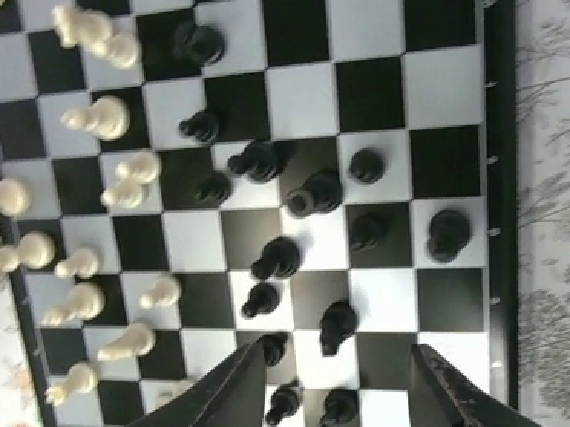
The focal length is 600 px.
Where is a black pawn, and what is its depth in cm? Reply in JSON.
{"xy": [449, 230], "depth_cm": 26.2}
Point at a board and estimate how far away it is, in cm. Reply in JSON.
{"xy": [365, 25], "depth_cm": 25.8}
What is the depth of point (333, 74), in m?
0.267
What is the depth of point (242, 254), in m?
0.302
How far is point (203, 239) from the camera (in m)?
0.306
